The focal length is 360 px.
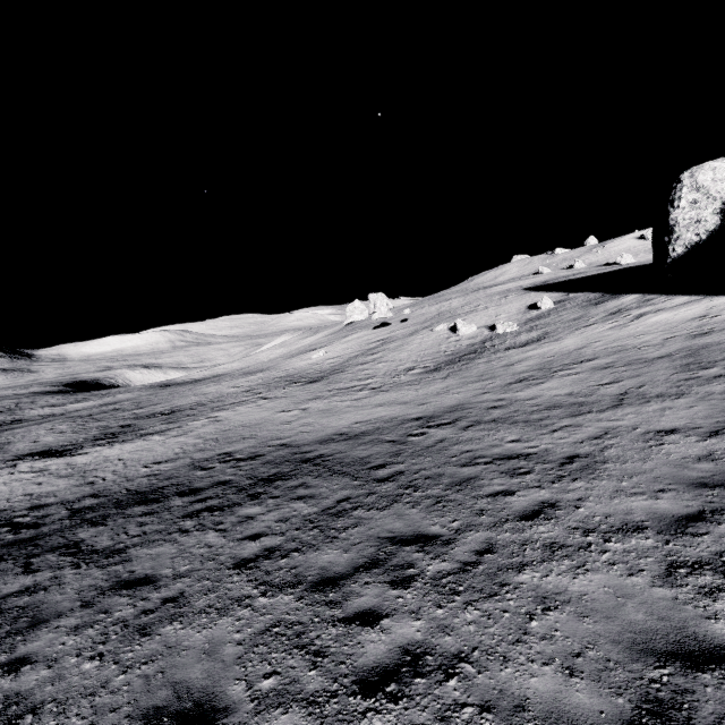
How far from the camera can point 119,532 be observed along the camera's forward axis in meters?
10.4

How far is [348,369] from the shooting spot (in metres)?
34.1

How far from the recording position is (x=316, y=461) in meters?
13.0

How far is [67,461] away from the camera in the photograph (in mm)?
22266

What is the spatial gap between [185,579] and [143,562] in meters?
1.85

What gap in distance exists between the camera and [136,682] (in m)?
5.07

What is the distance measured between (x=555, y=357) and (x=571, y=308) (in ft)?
37.8

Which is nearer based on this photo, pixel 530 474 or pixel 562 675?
pixel 562 675

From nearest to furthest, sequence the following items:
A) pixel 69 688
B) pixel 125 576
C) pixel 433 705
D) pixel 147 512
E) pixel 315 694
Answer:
pixel 433 705 → pixel 315 694 → pixel 69 688 → pixel 125 576 → pixel 147 512

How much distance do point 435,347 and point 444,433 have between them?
19.8 metres

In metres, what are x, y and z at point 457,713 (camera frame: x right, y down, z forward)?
(1.00, 3.69, 3.82)

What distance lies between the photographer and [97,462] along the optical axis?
20484 millimetres

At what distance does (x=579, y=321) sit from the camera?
2391 cm

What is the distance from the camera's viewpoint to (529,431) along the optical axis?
36.2 feet

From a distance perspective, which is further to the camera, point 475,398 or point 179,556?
point 475,398

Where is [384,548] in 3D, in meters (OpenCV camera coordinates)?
(0.43, 3.59, 6.98)

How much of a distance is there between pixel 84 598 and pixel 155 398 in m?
50.3

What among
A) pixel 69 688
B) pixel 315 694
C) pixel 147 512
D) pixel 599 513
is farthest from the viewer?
pixel 147 512

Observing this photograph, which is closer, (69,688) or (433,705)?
(433,705)

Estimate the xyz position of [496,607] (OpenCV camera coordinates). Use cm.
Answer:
(187, 341, 505)

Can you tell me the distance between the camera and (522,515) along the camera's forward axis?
6.99 m

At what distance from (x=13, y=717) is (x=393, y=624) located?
17.3 feet

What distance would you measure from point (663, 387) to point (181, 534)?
14902mm
